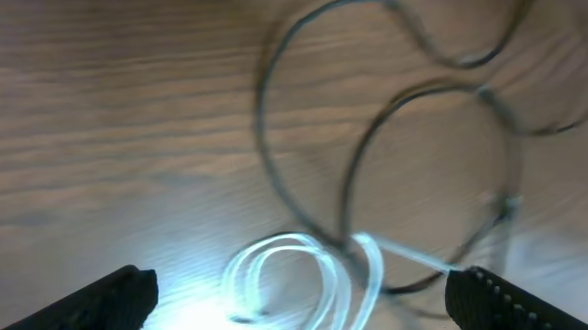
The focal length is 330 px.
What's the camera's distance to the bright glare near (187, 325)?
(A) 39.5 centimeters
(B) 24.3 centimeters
(B) 24.3 centimeters

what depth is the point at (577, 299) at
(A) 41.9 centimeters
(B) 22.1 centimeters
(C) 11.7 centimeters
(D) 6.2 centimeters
(A) 41.9 centimeters

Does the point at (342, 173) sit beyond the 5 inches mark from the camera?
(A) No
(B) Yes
(B) Yes

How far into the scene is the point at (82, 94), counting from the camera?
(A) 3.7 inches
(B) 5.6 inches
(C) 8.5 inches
(C) 8.5 inches

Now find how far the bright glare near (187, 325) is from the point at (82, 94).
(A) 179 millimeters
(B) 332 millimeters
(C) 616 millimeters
(A) 179 millimeters

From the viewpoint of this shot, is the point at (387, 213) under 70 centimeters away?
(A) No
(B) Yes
(B) Yes

